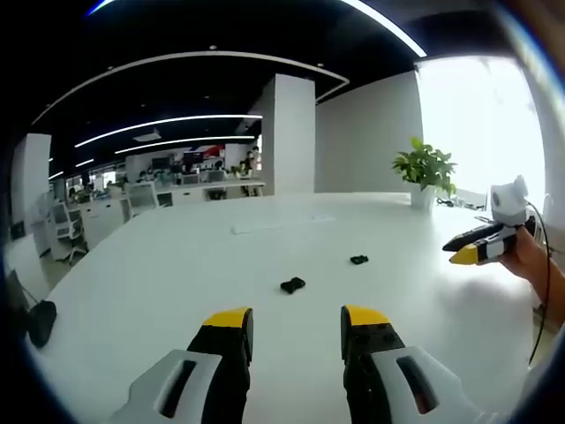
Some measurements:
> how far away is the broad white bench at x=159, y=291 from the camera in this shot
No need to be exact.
Maybe 20cm.
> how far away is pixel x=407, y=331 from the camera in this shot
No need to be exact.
Maybe 14cm.
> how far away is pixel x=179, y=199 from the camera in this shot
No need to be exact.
Maybe 194cm.
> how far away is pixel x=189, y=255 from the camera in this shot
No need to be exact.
Maybe 32cm.
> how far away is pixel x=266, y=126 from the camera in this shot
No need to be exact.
Maybe 258cm.
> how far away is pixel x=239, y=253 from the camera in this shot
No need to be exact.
Maybe 34cm.
